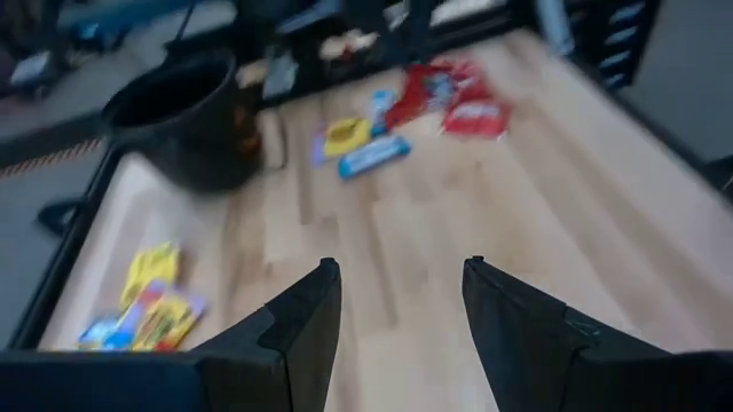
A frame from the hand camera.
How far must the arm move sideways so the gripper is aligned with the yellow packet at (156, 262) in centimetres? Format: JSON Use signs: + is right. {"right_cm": -26.6}
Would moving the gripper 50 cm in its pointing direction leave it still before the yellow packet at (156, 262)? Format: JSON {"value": false}
